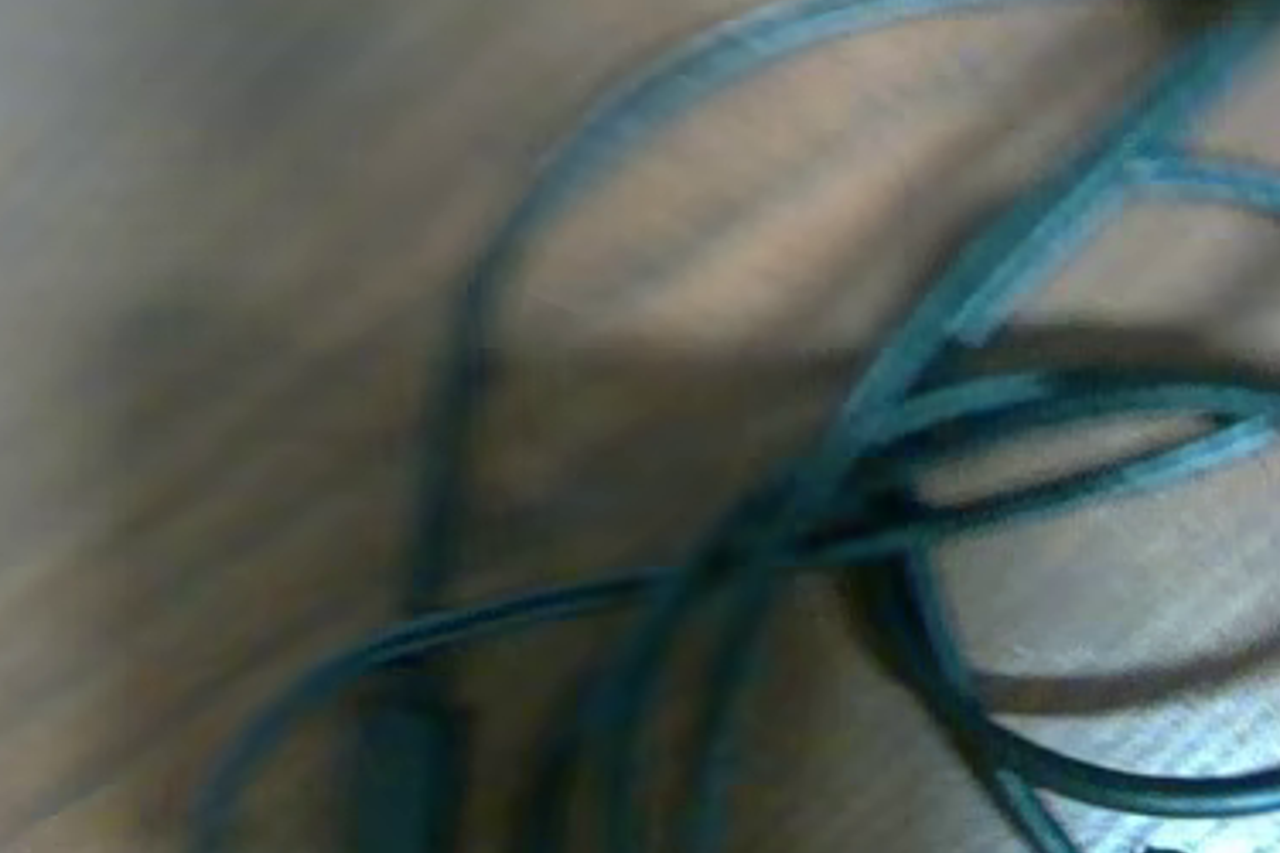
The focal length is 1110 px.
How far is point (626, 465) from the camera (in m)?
0.148
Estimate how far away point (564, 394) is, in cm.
15.0
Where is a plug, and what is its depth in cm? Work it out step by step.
Pixel: (407, 762)
Endpoints: (349, 846), (452, 846)
Size in pixels = 452 - 349 = 103 px
True size ≈ 1.3 cm
Depth = focal length × true size / size in pixels = 1110 × 1.3 / 103 = 14.0 cm
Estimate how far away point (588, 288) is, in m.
0.150
